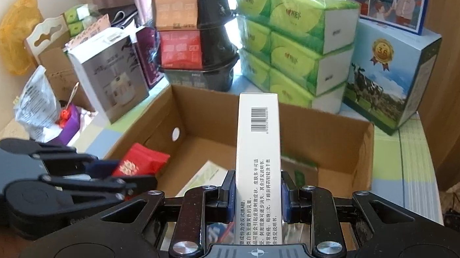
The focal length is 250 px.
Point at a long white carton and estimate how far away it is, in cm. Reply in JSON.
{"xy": [257, 150], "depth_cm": 12.9}
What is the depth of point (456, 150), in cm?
65.1
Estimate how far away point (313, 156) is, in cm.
39.6
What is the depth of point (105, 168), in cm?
19.5
